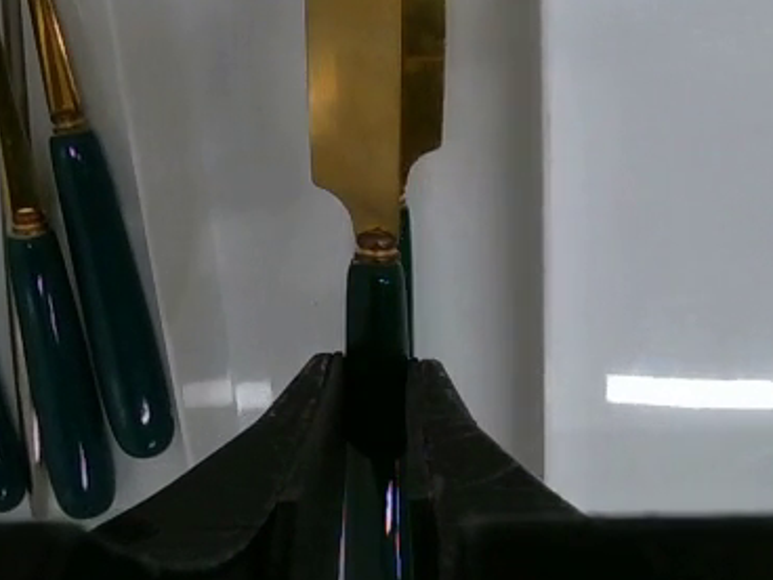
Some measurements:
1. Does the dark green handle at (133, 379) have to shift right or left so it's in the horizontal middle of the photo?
right
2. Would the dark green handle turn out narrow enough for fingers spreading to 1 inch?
yes
